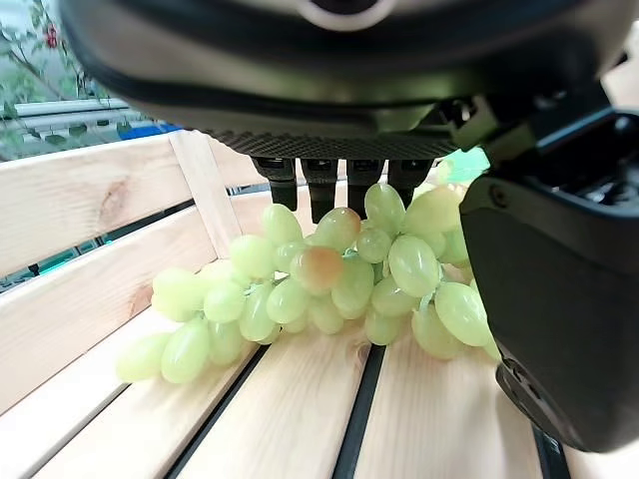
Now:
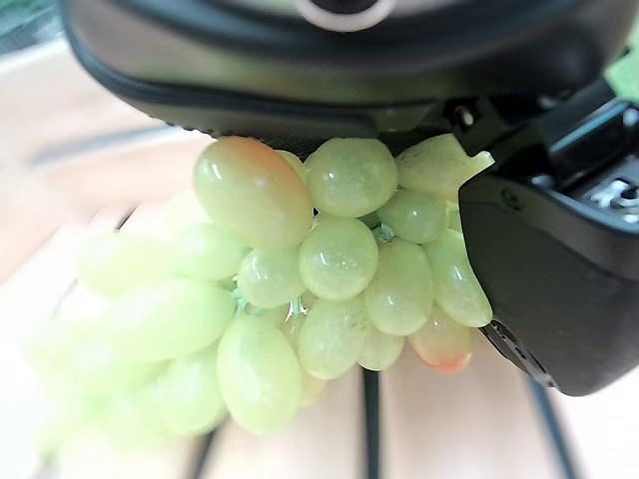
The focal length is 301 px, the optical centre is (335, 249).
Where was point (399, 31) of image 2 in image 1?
on the gripper
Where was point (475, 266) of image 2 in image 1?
on the gripper
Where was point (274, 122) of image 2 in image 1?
on the gripper
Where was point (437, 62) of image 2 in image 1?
on the gripper
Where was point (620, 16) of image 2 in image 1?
on the gripper
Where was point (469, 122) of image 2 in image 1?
on the gripper
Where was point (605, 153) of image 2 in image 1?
on the gripper
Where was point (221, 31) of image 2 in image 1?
on the gripper
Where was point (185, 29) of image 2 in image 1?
on the gripper
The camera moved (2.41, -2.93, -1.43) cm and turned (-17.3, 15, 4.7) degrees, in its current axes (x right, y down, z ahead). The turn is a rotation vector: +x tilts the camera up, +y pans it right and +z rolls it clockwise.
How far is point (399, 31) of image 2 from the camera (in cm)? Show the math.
In image 1: it moves with the camera, so can't triangulate
Depth by eye ≈ 4.3 cm
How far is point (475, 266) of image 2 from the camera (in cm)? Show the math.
In image 1: it moves with the camera, so can't triangulate
Depth by eye ≈ 7.8 cm
